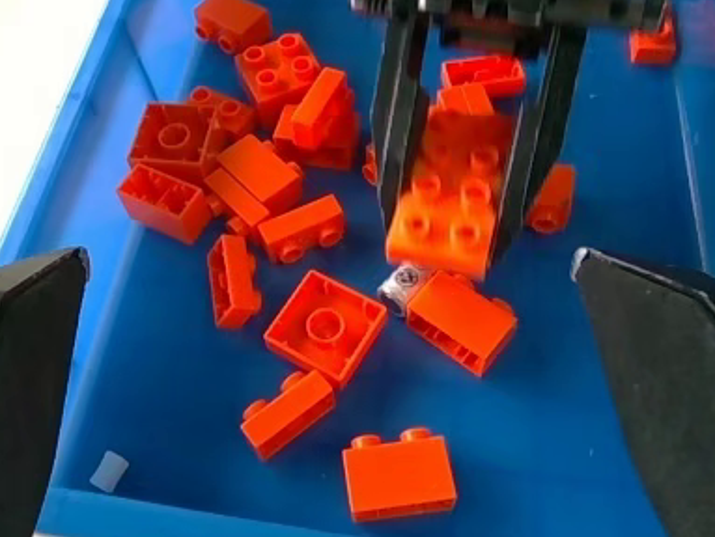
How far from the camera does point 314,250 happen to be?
0.849 feet

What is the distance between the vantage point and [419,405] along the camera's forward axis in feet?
0.755

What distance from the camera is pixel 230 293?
9.27 inches

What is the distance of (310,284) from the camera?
0.790ft

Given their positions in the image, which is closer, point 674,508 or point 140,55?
point 674,508

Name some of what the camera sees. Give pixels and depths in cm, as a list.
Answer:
- small metal cylinder battery (404, 284): 23.8 cm

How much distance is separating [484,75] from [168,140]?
0.122 meters

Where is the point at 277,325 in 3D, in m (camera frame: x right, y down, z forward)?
(-0.026, 0.018, 0.232)

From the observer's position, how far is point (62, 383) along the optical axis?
0.284ft

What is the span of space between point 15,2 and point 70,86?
6.22 inches

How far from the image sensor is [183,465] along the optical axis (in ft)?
0.724

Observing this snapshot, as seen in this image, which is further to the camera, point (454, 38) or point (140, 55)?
point (140, 55)

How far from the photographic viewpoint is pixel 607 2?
0.627 ft

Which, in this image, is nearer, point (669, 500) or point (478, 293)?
point (669, 500)

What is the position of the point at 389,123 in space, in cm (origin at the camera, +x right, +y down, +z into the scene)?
(0.9, -4.3, 22.1)

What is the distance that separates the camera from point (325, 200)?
0.255 metres

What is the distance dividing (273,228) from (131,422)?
78 millimetres

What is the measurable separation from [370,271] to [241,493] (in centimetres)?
8.4
